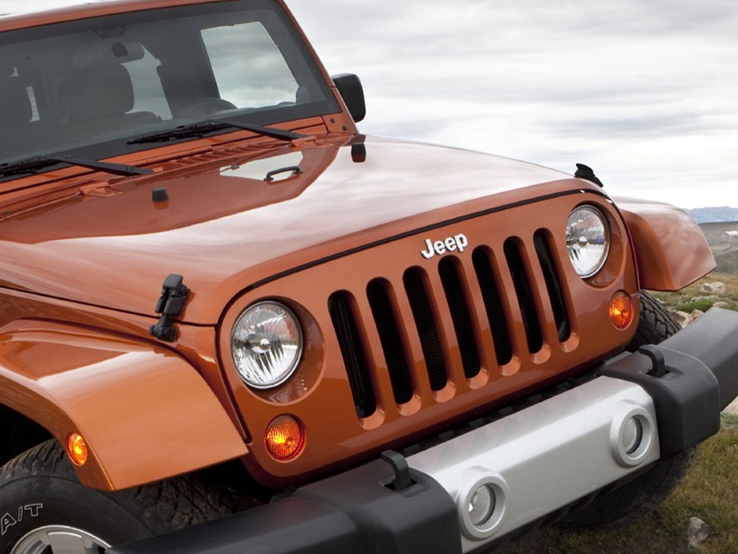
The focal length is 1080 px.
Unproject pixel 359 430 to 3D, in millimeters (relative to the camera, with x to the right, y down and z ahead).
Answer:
(-23, 376, 2628)

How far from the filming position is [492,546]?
107 inches

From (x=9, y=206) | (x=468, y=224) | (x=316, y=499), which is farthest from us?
(x=9, y=206)

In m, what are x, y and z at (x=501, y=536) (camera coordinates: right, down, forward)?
(0.32, 0.63, 2.61)

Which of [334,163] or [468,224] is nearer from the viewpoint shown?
[468,224]

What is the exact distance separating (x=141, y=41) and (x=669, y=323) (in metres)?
2.15

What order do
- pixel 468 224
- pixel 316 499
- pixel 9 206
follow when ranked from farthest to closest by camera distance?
pixel 9 206, pixel 468 224, pixel 316 499

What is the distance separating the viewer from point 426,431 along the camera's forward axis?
2790 mm

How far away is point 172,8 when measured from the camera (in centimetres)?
418

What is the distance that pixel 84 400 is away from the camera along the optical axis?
2360mm

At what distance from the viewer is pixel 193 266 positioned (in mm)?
2609

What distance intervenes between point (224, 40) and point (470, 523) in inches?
97.1

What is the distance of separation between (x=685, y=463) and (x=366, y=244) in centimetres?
178

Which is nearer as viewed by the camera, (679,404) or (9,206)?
(679,404)

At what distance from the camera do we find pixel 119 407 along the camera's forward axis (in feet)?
7.67

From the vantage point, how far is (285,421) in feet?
8.30

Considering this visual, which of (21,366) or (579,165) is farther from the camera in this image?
(579,165)

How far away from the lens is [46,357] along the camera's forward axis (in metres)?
2.64

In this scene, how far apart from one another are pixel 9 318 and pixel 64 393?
0.79m

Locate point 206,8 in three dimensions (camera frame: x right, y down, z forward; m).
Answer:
(-0.65, -1.07, 4.30)

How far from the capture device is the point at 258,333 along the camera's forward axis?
2536 mm

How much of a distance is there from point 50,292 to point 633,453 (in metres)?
1.62

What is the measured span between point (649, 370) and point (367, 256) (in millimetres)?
924
